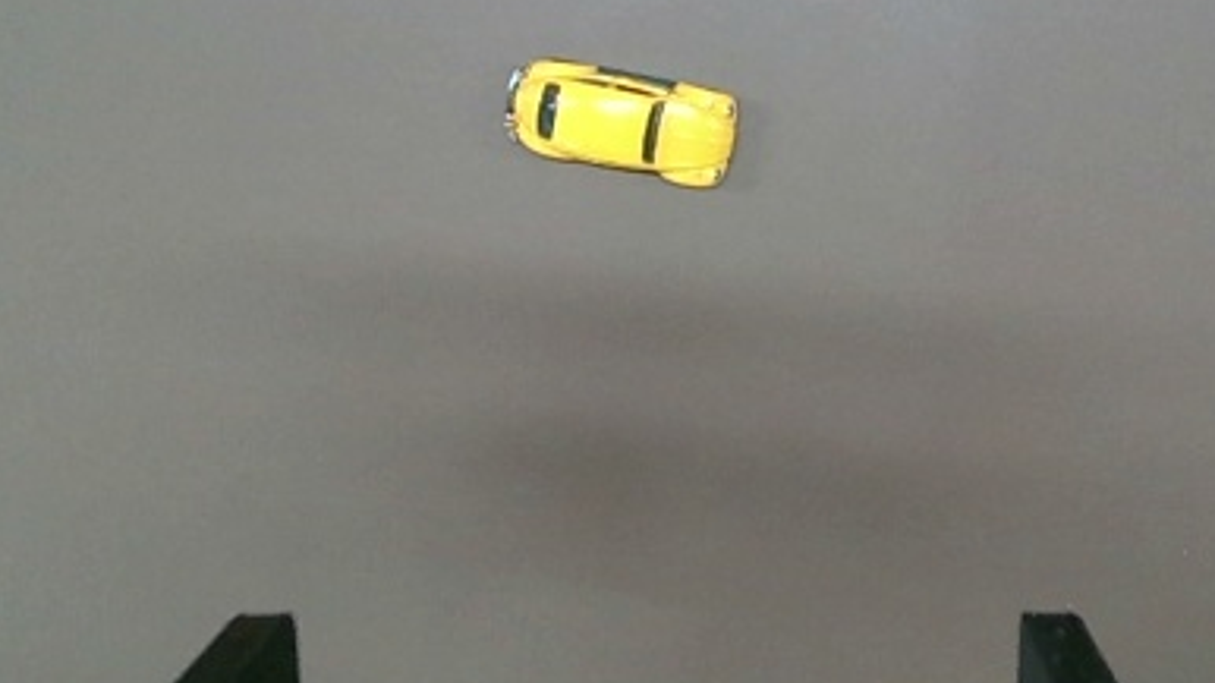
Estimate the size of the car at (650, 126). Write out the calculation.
Actual span ≈ 10.8 cm
Endpoints: (509, 98), (734, 144)
Span in the image = √((734 - 509)² + (144 - 98)²) = 230 px
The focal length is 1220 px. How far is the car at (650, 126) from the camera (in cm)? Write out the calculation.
Depth = focal length · actual span / span in the image = 1220 · 10.8 / 230 = 57.3 cm
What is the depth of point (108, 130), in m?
0.597
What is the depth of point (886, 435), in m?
0.616
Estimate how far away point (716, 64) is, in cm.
59.0
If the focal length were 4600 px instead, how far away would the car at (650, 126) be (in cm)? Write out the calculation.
Depth = focal length · actual span / span in the image = 4600 · 10.8 / 230 = 216.0 cm
